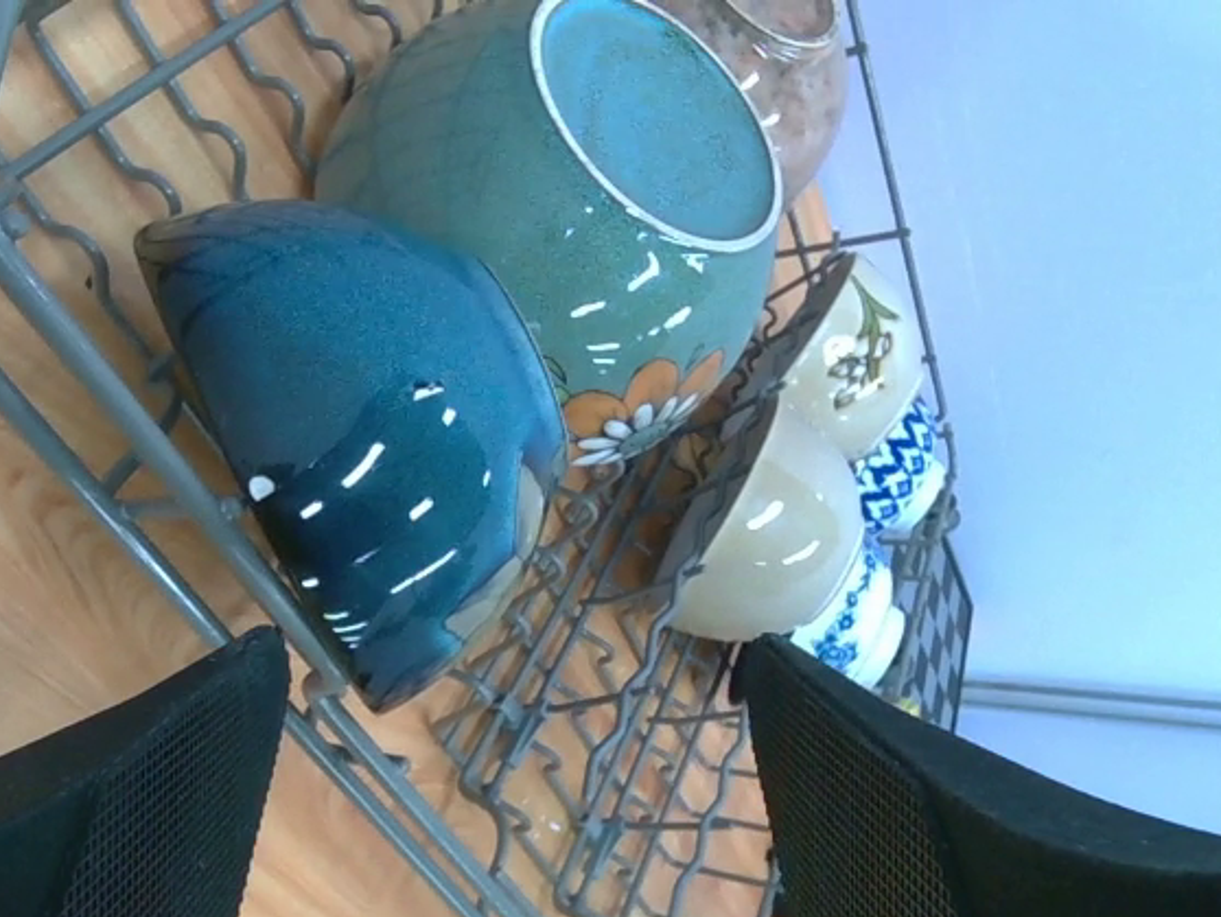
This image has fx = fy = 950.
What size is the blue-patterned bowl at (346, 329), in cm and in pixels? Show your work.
Actual span ≈ 9.7 cm
Edges: (274, 202), (493, 619)
Span in the image = √((493 - 274)² + (619 - 202)²) = 471 px
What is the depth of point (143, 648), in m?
0.257
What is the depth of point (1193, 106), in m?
0.534
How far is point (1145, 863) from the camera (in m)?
0.059
